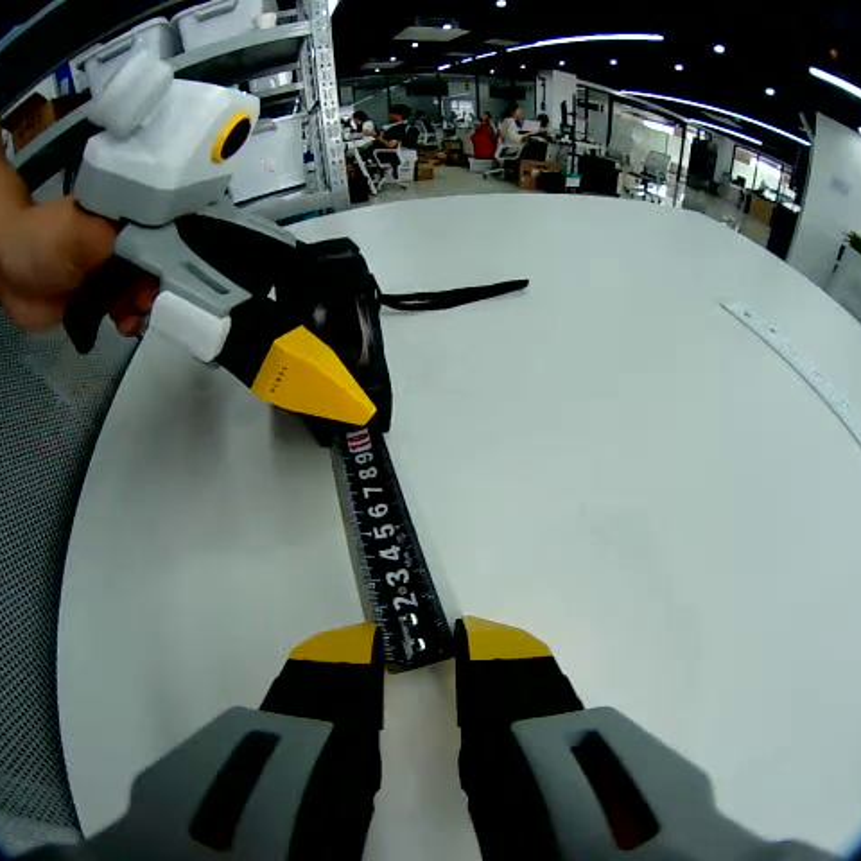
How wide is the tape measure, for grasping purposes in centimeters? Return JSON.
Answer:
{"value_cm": 2.5}
